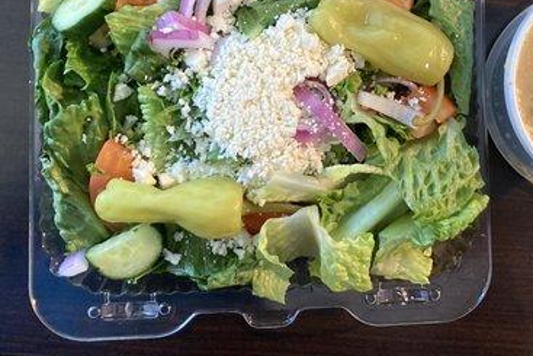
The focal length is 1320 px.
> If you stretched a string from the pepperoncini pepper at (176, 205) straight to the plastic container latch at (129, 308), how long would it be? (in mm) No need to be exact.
About 80 millimetres.
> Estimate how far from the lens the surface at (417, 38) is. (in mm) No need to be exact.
About 616 millimetres.
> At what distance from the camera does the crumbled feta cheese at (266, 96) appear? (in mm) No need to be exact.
About 606 millimetres.
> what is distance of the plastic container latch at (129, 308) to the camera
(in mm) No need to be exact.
About 645 millimetres.
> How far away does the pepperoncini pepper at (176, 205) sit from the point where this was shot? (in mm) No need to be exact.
About 595 millimetres.
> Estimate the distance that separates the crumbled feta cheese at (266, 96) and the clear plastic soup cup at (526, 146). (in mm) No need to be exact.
About 123 millimetres.
